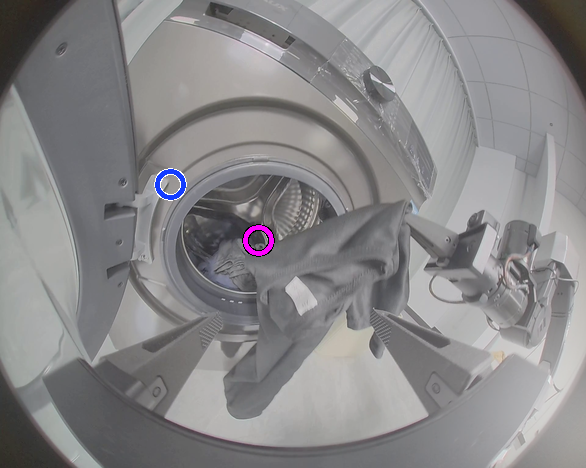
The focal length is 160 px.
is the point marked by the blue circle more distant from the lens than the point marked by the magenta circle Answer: nope
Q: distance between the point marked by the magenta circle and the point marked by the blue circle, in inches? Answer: approx. 16 inches
